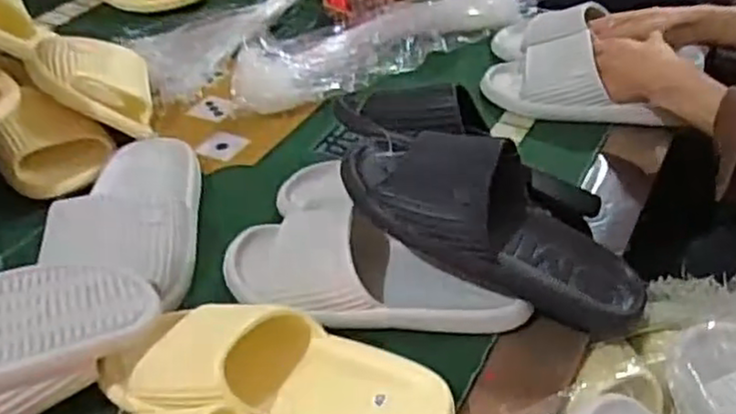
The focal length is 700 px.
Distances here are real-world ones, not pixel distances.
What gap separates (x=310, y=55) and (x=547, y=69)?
0.945 ft

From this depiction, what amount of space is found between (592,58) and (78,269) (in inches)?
21.79

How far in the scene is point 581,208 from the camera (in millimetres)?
625

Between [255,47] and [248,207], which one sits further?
[255,47]

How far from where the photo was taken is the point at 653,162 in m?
0.740

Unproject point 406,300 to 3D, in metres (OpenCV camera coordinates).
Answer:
(0.034, 0.078, 0.588)

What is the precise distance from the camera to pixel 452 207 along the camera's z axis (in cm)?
56.5

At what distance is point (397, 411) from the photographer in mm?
500

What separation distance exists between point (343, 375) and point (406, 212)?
13.8 cm

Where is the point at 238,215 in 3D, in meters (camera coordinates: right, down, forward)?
(-0.122, 0.010, 0.735)

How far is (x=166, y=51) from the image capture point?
3.023 ft

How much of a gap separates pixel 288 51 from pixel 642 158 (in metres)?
0.439

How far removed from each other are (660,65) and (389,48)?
1.137 feet

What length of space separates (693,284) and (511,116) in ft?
0.986

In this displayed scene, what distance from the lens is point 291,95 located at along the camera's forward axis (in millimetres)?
846

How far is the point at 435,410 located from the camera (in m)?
0.495

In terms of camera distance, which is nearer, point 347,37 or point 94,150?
point 94,150

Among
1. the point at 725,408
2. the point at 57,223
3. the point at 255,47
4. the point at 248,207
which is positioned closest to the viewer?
the point at 725,408

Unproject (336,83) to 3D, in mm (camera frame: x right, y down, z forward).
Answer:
(-31, -144, 875)

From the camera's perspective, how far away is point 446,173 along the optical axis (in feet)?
1.874

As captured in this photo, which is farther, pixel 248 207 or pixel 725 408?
pixel 248 207

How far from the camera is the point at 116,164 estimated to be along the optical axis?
0.734m

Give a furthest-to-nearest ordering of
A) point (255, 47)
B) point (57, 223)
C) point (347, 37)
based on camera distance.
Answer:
point (347, 37), point (255, 47), point (57, 223)
